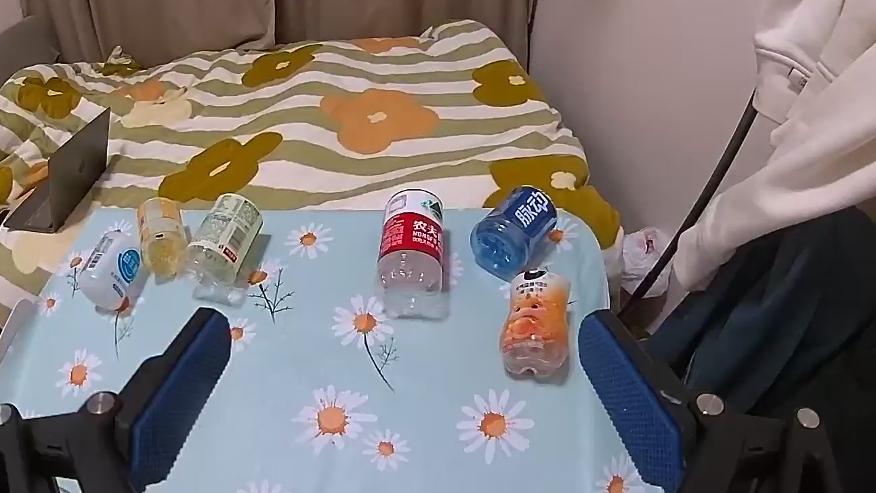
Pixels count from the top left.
Query: Am I right that the blue bottle at pixel (507, 237) is wider than 5 in?
Result: No
Query: I need the length of the blue bottle at pixel (507, 237). Answer in inches. Round it.
Result: ~4 in
Query: the depth at the laptop at pixel (78, 163), in inches? Round it.
Result: ~31 in
